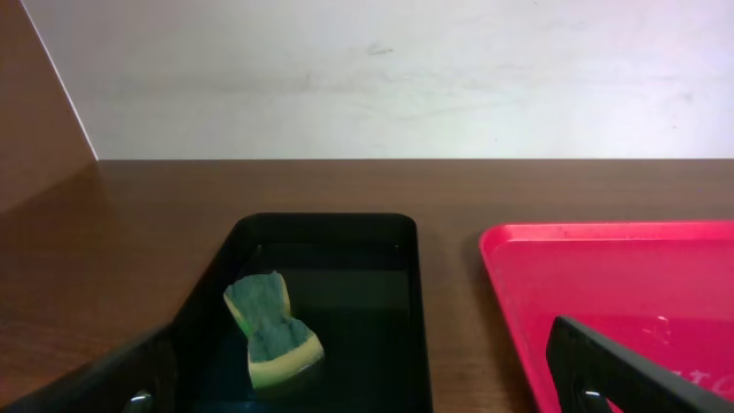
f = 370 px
the sponge @ (283,344) offset left or right of the gripper = Left 5.9 cm
end effector to the sponge @ (283,344) axial = 12.2 cm
fingers-to-sponge @ (283,344) vertical offset, tool frame = Down 13.1 cm
